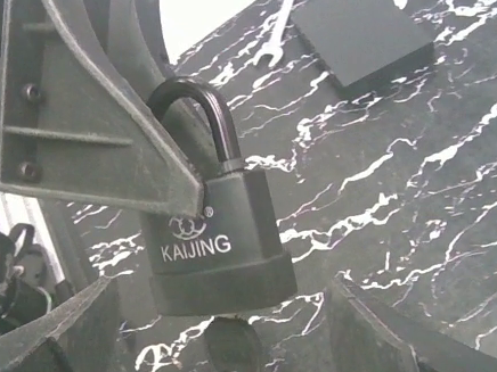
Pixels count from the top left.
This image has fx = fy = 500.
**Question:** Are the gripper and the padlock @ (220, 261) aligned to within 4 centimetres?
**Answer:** Yep

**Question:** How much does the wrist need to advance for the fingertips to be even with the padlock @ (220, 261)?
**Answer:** Around 0.7 inches to go.

